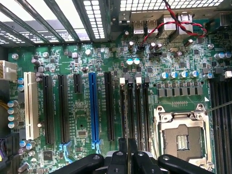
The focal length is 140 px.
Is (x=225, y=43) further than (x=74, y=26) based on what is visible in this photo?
Yes

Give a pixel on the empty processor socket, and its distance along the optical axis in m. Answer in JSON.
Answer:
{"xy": [181, 139], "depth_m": 0.190}

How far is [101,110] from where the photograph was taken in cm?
19.2

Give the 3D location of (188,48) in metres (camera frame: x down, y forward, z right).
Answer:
(-0.056, 0.196, 0.101)

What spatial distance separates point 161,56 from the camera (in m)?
0.195

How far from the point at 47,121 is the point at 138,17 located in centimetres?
17.5

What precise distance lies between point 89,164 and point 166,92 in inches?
5.46

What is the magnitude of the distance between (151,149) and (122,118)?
5.5 cm

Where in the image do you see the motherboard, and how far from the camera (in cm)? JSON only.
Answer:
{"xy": [83, 119], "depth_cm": 19.2}

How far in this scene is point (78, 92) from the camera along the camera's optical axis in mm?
187

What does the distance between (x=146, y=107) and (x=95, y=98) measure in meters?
0.067

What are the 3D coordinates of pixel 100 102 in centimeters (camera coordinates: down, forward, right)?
(1.9, 19.3, -2.0)

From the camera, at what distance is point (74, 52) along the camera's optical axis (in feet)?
0.635

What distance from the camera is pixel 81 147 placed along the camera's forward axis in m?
0.191

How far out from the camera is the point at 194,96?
19.4 centimetres

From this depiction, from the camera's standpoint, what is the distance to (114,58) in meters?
0.195

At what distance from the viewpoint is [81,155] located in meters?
0.190

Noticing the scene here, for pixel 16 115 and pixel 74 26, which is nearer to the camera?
pixel 74 26
